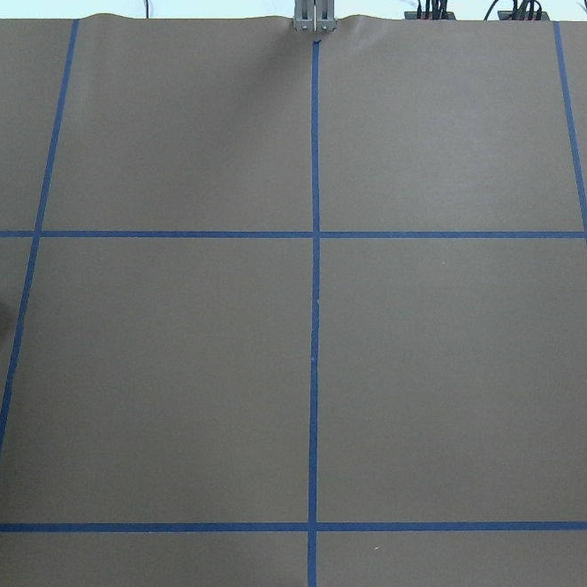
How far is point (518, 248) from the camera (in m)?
0.897
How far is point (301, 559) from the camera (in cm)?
74.2
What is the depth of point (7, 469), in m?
0.778
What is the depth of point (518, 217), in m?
0.915
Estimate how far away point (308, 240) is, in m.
0.897
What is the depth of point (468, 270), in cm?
88.8
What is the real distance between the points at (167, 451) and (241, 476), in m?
0.101
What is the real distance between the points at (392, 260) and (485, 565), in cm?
41.7
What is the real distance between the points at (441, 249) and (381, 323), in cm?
14.4
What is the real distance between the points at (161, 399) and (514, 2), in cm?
96.3
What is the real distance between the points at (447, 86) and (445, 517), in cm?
66.1
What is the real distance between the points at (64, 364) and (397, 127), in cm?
60.3
